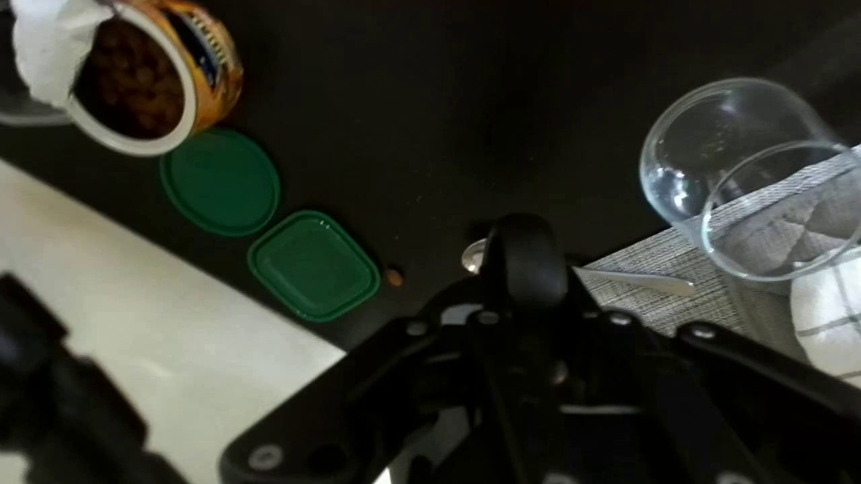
**Question:** Please check if the squarish green lid at (x=314, y=266)'s width goes beyond 150 millimeters. (Y/N)
**Answer:** N.

**Question:** What is the distance between the camera and the can at (x=218, y=88) (millimeters)? Roughly is fine.
**Answer:** 294

**Question:** What's the camera's distance to the round green lid at (x=222, y=185) (millimeters)? Roughly is fine.
**Answer:** 368

**Question:** Tell me the distance between the camera and the squarish green lid at (x=314, y=266). (in millimeters) Roughly is fine.
**Answer:** 395

